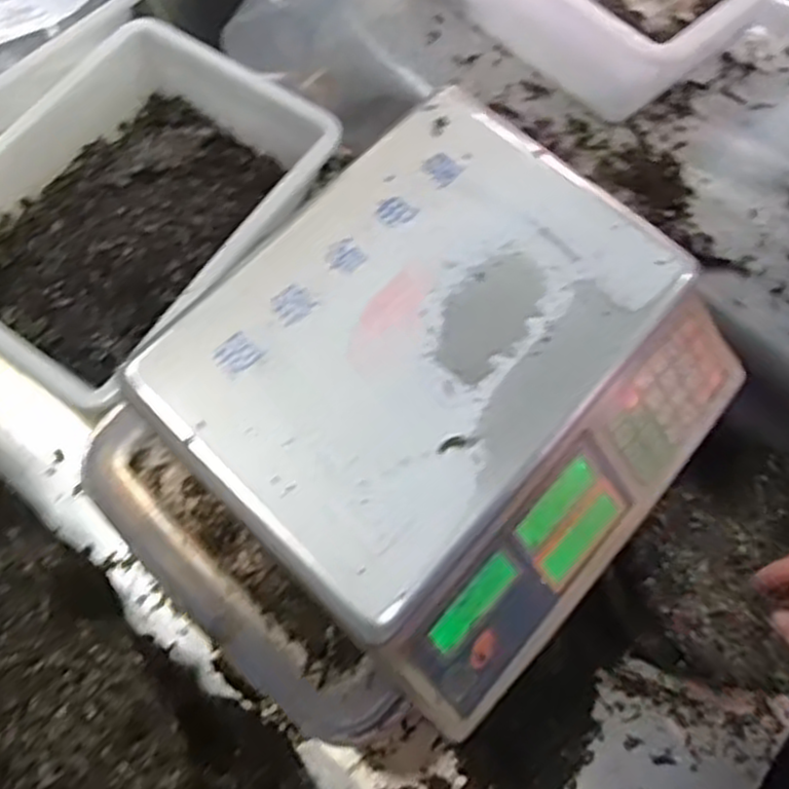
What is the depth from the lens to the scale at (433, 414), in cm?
55.2
